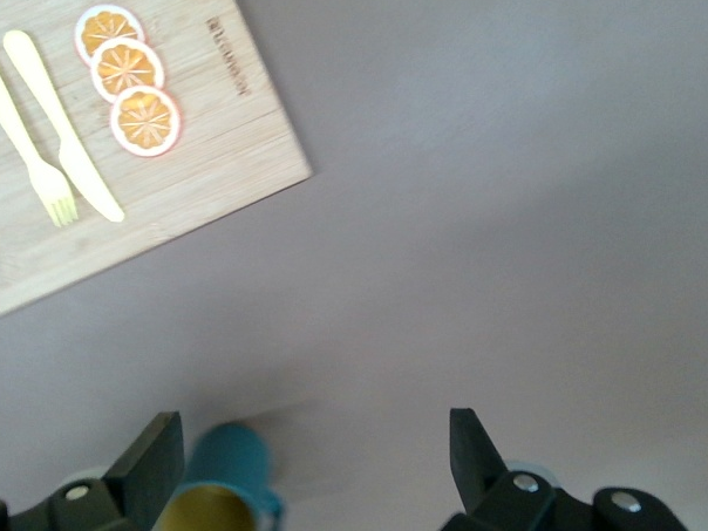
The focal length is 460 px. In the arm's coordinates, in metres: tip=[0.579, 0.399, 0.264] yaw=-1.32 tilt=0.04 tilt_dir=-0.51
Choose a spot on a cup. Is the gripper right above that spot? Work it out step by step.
Cup: at (238, 483)
Going straight down, the gripper lands at: (325, 290)
Gap right in the image ≈ -0.066 m
Gap up in the image ≈ -0.126 m
Image right, in the arm's axes = (cos(yaw), sin(yaw)) = (cos(-1.32), sin(-1.32)) = (0.248, -0.969)
Image up, in the arm's axes = (-sin(yaw), cos(yaw)) = (0.969, 0.248)
Move = gap right × image right + gap up × image up = -0.066 × (0.248, -0.969) + (-0.126) × (0.969, 0.248) = (-0.138, 0.033) m
Goal = tip + move = (0.579, 0.399) + (-0.138, 0.033) = (0.441, 0.432) m
Distance to move = √((-0.138)² + 0.033²) = 0.142 m
Lined up (within 0.02 m)? 0.142 ≥ 0.02, so no
